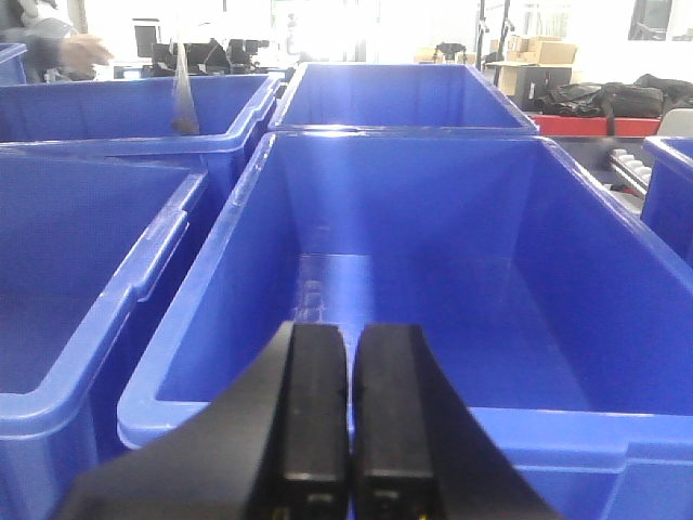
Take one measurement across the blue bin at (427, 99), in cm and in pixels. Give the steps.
Real span ≈ 34.1 cm
Endpoints: (284, 95), (510, 102)
Apparent span = √((510 − 284)² + (102 − 95)²) = 226 px
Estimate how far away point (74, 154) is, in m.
0.564
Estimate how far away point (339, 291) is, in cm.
64.2
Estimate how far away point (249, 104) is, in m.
0.688
